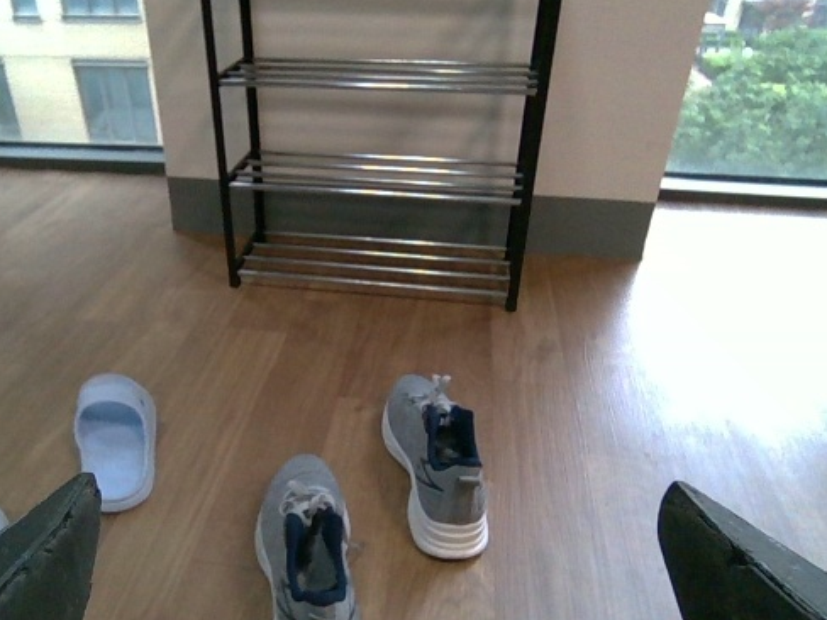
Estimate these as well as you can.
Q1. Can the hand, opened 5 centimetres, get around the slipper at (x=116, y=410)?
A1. no

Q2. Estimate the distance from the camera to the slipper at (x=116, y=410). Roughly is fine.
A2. 88 centimetres

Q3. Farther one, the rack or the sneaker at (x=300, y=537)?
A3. the rack

